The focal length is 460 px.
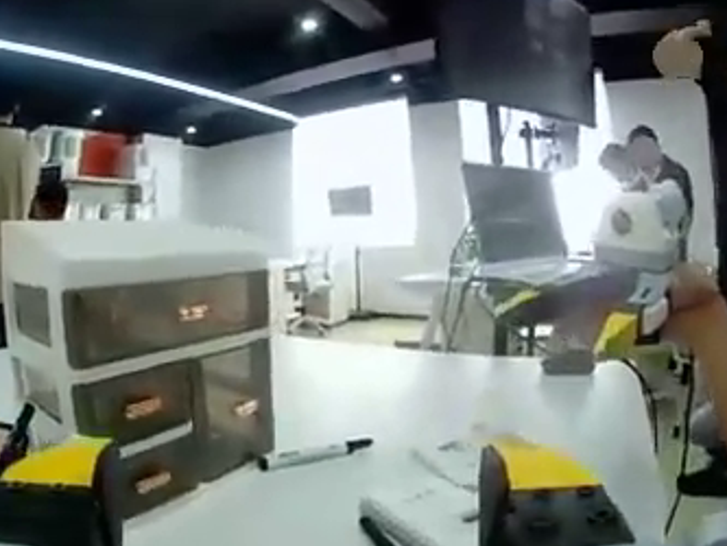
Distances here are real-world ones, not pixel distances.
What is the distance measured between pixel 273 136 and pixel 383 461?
557.6cm

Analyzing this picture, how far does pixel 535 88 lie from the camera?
92.8 centimetres

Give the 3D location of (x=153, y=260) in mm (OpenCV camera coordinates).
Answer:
(-157, -7, 322)

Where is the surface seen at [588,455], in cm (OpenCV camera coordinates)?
(24.1, 19.4, 42.0)

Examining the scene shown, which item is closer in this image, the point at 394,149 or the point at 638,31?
the point at 638,31

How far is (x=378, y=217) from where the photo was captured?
515.4 centimetres

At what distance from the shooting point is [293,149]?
216.84 inches

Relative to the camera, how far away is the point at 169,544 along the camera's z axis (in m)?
0.29

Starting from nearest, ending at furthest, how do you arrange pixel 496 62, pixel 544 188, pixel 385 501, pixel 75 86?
pixel 385 501 → pixel 496 62 → pixel 544 188 → pixel 75 86

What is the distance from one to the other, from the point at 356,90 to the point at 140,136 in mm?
2873

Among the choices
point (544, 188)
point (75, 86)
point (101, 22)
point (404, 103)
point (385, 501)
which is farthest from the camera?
point (404, 103)

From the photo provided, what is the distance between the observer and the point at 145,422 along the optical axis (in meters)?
0.32

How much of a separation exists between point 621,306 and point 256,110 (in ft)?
18.40

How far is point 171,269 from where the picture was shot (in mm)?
338

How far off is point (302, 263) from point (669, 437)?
12.340 feet

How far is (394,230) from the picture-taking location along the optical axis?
200.74 inches

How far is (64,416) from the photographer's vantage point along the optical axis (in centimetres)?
27.4

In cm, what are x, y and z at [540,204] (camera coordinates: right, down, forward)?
(43.0, -15.6, 104.9)

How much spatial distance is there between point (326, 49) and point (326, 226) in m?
2.03

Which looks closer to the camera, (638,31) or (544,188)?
(544,188)

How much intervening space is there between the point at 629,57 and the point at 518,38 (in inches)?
155.55

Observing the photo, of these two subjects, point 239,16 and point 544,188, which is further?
point 239,16

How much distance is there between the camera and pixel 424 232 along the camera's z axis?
4991 millimetres
